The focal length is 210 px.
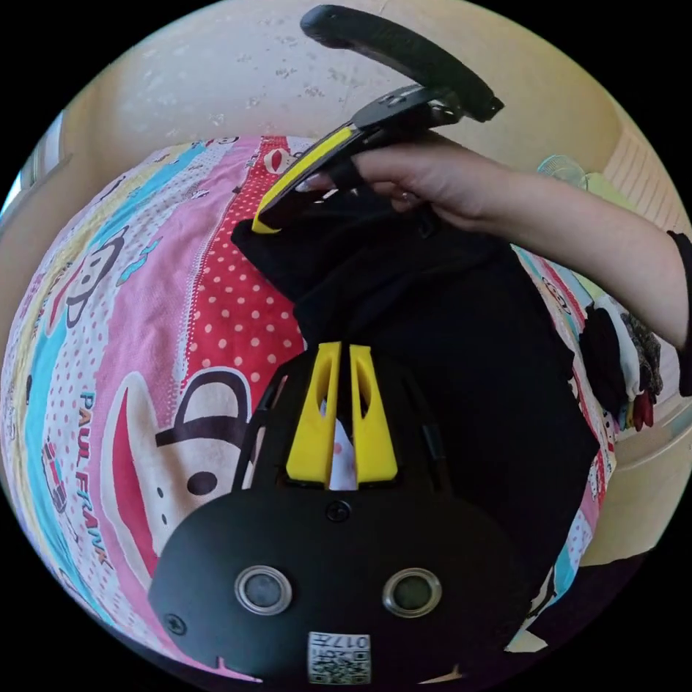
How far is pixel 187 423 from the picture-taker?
125 mm

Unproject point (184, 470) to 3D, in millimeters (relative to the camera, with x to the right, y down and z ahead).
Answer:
(-121, 92, 108)

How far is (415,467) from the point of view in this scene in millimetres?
61

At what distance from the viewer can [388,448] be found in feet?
0.22

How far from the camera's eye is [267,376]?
15.5 cm

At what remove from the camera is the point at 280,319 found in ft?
0.61

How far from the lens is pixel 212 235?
22.1cm

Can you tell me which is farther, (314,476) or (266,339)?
(266,339)

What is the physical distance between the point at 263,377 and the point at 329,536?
0.13 meters

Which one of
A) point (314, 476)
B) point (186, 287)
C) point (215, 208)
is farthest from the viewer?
point (215, 208)

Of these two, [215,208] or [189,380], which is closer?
[189,380]

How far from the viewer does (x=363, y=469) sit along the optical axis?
0.06 meters

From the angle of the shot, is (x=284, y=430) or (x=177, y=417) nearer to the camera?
(x=284, y=430)

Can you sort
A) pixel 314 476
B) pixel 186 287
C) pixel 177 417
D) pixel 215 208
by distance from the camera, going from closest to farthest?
pixel 314 476
pixel 177 417
pixel 186 287
pixel 215 208

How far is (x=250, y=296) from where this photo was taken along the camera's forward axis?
0.19 m

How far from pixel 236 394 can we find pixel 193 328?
78mm

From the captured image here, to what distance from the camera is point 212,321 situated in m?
0.16

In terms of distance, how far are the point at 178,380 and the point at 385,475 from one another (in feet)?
0.56

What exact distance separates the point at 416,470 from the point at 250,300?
191mm

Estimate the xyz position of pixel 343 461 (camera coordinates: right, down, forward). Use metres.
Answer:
(-0.002, 0.086, 0.140)

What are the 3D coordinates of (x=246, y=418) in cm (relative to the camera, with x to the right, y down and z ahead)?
(-7.2, 5.2, 13.4)

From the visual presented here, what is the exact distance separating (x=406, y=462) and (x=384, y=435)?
0.01m

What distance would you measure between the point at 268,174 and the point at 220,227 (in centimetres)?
28.8
